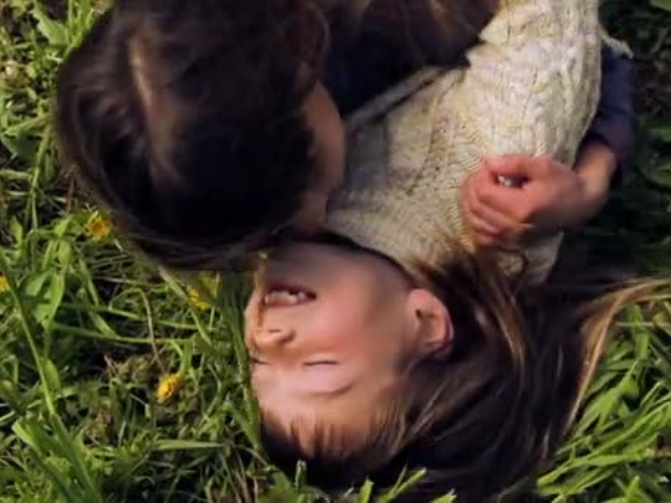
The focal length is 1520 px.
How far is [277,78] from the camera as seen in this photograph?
163cm

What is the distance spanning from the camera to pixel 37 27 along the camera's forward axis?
2381mm

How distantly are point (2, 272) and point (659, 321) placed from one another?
91 centimetres

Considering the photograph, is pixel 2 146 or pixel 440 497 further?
pixel 2 146

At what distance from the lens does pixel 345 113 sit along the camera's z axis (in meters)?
1.88

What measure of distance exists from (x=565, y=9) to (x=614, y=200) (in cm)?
36

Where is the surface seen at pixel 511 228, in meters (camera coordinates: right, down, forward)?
(0.22, -0.03, 1.87)

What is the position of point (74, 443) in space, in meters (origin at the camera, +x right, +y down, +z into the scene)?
(-0.34, 0.25, 1.96)

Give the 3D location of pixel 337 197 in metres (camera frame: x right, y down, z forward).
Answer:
(0.00, -0.07, 1.86)

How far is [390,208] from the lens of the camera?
1.86 m

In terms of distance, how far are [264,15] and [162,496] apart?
0.73 meters

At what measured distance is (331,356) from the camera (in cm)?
182

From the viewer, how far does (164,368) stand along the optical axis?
213cm

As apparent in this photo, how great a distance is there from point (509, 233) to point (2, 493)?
755 mm

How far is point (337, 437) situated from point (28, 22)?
0.95m

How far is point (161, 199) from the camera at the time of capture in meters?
1.66

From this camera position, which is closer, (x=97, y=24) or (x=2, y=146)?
(x=97, y=24)

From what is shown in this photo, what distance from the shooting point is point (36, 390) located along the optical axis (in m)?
2.08

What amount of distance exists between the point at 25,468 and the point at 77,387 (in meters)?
0.14

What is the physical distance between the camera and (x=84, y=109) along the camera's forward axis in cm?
167
